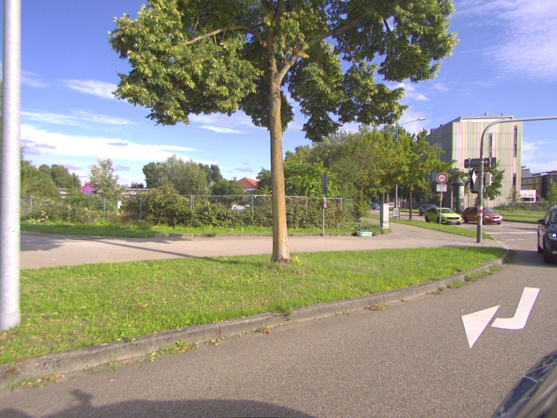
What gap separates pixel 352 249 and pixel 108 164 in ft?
235

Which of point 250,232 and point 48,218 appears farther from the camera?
point 48,218

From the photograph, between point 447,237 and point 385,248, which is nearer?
point 385,248

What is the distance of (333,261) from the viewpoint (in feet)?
28.8

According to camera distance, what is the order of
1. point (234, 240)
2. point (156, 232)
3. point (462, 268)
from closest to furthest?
point (462, 268)
point (234, 240)
point (156, 232)

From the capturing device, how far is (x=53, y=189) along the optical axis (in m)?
40.1

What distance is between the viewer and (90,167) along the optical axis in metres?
70.4

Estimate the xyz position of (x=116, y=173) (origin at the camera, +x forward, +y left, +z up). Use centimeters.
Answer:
(7134, 3457, 734)

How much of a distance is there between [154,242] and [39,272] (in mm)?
4630

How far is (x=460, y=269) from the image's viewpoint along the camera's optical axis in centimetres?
821

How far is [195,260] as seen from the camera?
8.51 metres

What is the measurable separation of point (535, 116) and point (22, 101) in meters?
19.1

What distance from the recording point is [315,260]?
343 inches

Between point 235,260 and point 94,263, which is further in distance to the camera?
point 235,260

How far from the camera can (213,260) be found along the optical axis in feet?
27.9

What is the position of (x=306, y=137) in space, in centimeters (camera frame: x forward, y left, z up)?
(866, -70, 172)

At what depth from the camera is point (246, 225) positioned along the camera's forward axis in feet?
63.1

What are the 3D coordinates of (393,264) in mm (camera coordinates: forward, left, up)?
(8492, -2741, -1272)

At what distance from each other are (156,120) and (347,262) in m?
5.55

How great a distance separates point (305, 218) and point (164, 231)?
9198 millimetres

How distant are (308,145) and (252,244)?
46.1m

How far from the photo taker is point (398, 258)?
987cm

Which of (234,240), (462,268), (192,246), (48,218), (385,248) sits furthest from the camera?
(48,218)
